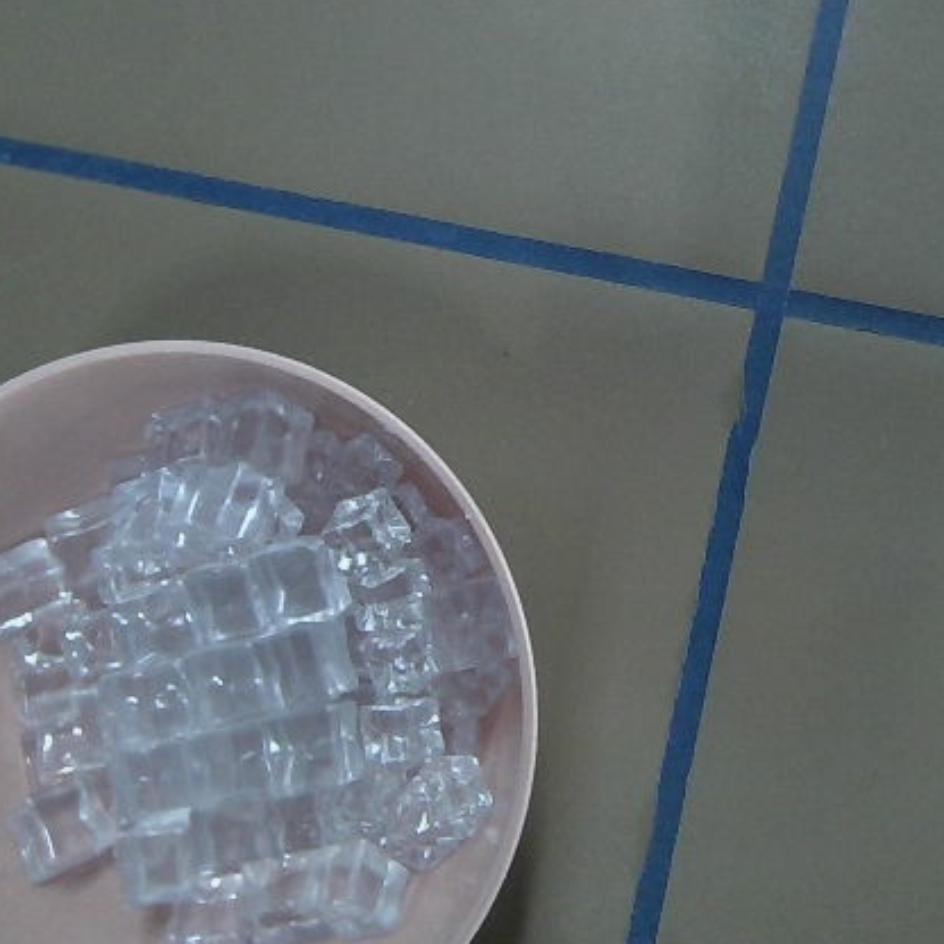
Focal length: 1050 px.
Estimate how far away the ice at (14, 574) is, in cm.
32.4
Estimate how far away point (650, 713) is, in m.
0.37
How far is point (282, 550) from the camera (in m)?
0.31
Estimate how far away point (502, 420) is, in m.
0.38
